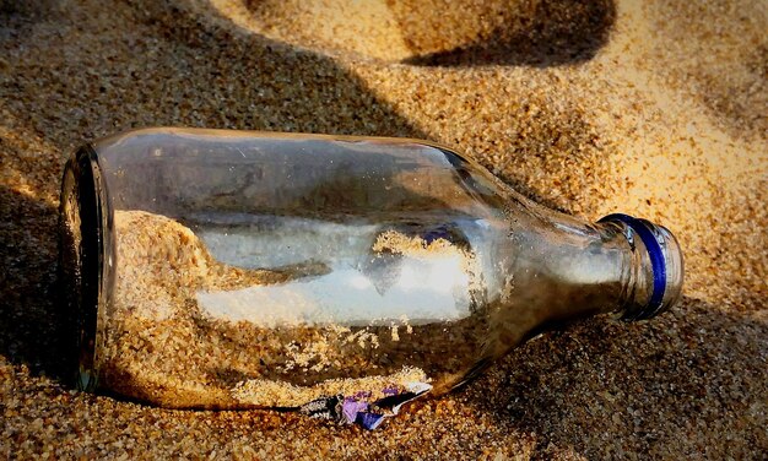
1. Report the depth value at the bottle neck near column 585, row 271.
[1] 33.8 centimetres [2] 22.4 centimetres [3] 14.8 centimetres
1
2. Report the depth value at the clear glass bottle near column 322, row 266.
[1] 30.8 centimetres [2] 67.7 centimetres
1
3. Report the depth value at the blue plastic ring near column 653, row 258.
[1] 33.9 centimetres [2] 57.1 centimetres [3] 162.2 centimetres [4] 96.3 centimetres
1
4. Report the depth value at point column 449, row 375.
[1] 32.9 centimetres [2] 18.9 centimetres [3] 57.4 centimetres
1
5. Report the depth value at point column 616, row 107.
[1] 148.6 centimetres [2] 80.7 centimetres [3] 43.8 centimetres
3
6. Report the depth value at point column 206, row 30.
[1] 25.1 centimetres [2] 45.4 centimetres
2
